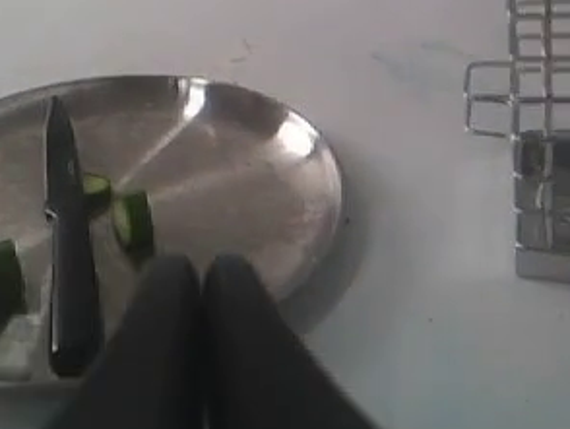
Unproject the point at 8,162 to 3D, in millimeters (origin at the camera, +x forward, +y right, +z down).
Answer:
(541, -159, -29)

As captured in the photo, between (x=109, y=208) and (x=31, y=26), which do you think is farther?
(x=31, y=26)

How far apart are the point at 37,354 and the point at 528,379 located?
200 millimetres

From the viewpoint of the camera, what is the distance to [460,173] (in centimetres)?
52.0

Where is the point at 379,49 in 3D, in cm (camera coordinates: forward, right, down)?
(64.8, 6.4, -11.1)

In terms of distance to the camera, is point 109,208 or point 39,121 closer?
point 109,208

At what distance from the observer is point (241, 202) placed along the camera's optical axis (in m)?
0.498

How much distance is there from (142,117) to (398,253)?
189 millimetres

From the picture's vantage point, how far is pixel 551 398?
0.390 metres

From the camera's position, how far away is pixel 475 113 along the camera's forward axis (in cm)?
57.1

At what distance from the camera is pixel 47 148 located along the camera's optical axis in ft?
1.758

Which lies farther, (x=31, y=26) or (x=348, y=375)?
(x=31, y=26)

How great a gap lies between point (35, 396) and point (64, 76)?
0.988 feet

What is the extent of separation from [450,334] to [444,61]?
0.259 metres

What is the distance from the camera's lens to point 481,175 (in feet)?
1.699

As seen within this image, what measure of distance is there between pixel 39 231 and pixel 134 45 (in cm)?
23.3

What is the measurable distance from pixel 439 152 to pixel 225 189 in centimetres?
12.1

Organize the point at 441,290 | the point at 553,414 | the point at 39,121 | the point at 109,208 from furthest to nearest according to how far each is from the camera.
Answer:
the point at 39,121 → the point at 109,208 → the point at 441,290 → the point at 553,414

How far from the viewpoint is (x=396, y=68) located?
623 millimetres

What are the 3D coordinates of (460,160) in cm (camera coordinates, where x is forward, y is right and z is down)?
(53.1, 9.4, -3.0)

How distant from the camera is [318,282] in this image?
45.0cm

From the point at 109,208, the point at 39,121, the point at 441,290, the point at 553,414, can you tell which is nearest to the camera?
the point at 553,414

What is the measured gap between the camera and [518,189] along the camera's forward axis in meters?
0.486
